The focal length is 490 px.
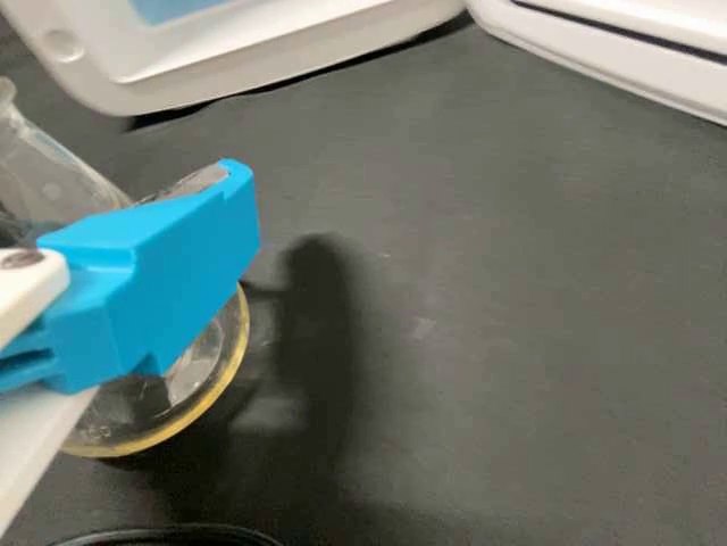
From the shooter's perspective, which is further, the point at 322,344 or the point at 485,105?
the point at 485,105

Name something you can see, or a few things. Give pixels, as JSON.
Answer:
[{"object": "flask", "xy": [170, 387]}]

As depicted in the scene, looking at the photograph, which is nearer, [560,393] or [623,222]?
[560,393]

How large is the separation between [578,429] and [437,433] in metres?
0.039

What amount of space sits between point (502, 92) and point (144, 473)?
0.231m

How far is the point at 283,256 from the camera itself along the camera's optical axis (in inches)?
8.67

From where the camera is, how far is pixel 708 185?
0.591ft

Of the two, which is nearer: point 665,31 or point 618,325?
point 618,325

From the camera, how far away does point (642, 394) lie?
0.141 metres

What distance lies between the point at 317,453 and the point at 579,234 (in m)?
0.120

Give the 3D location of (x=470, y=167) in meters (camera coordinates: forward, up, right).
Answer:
(0.223, 0.048, 0.050)

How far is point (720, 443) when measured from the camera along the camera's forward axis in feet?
0.419

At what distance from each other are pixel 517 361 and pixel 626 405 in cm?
3.2

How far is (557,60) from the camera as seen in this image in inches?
9.93

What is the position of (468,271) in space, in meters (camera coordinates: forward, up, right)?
(0.186, 0.001, 0.041)

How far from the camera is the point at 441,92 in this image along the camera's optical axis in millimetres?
268

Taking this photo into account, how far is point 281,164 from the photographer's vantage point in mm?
268

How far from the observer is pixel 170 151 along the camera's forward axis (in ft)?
1.016
